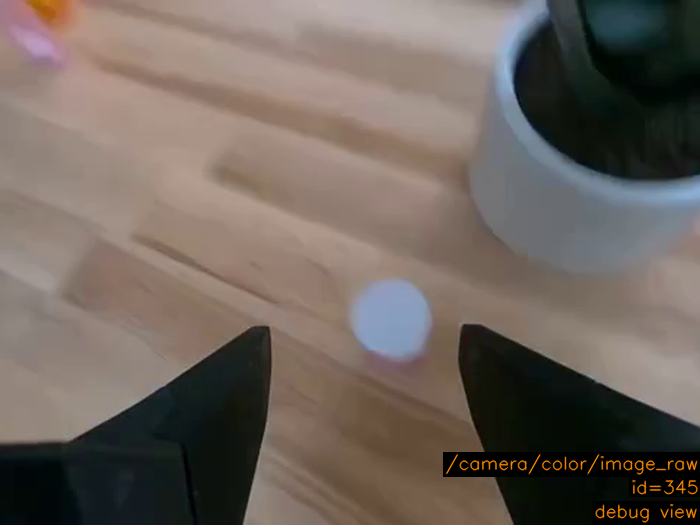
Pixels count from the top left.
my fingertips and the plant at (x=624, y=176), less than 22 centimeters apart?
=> yes
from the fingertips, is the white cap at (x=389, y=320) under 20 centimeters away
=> yes
